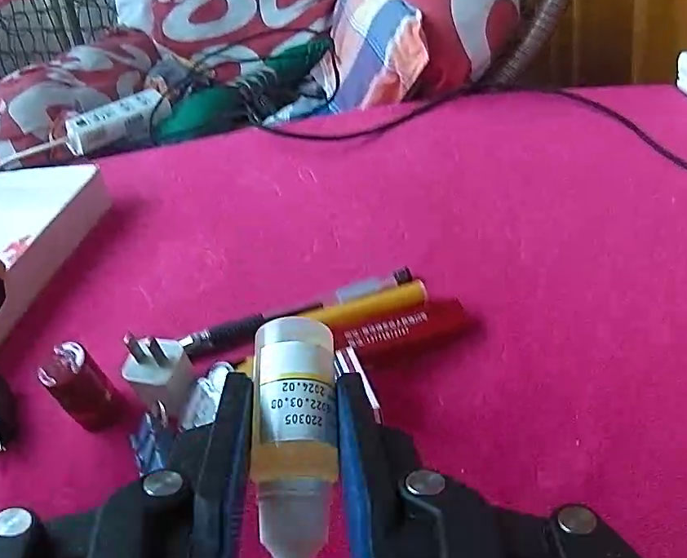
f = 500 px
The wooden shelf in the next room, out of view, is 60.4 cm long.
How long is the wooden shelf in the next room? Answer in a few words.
60.4 cm

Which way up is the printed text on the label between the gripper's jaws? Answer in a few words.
Upside down

What is the distance between point (320, 386) and the small bottle at (292, 422), measured point to point? Answer in a sentence.
The vector from point (320, 386) to the small bottle at (292, 422) has a length of 11 millimetres.

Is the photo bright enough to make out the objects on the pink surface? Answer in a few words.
Yes, bright enough

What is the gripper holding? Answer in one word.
Bottle

